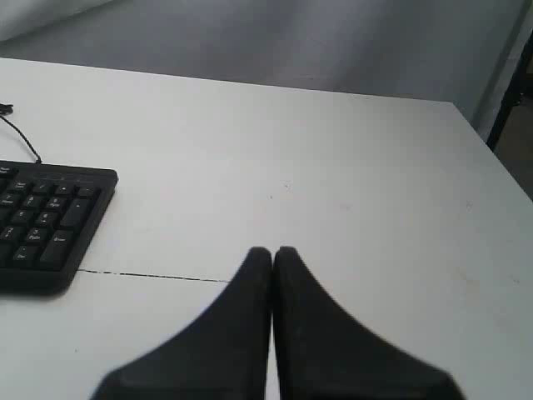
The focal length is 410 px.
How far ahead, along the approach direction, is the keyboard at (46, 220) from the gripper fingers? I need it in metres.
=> 0.21
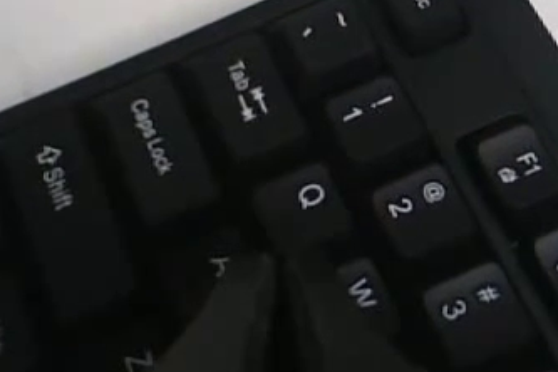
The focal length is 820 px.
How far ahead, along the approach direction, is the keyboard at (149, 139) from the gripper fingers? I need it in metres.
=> 0.04
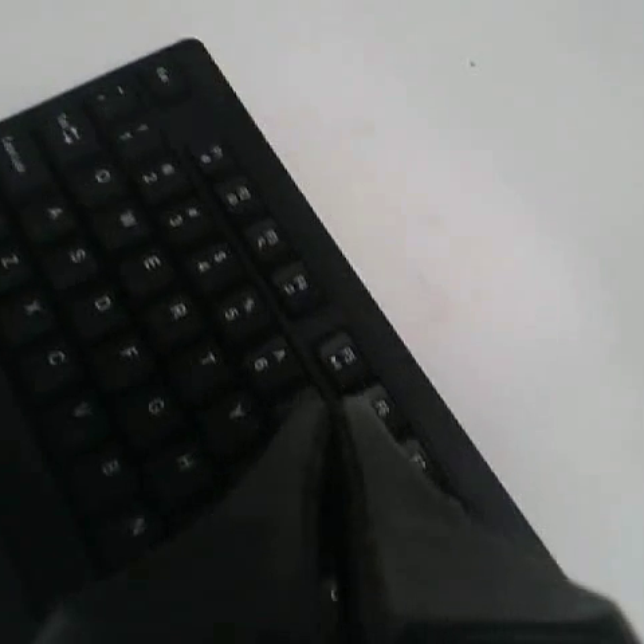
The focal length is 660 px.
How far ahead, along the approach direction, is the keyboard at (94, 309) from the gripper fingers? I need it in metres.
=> 0.09
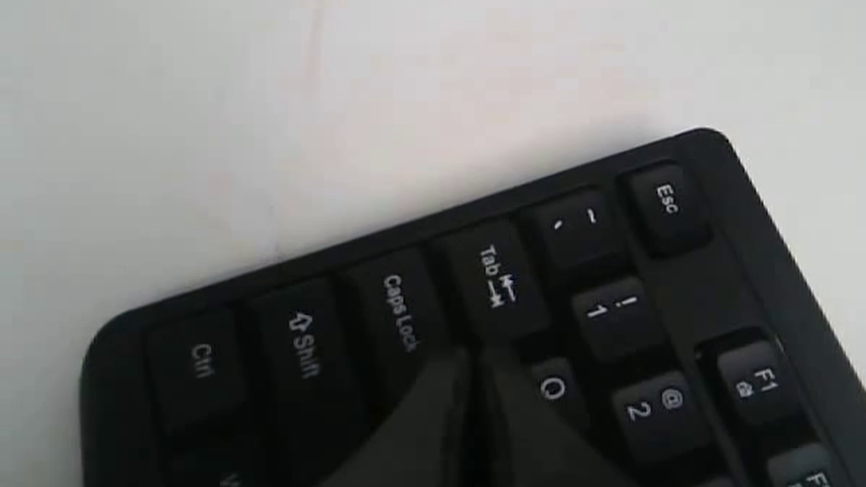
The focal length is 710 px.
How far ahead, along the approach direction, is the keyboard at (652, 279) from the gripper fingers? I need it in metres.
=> 0.03
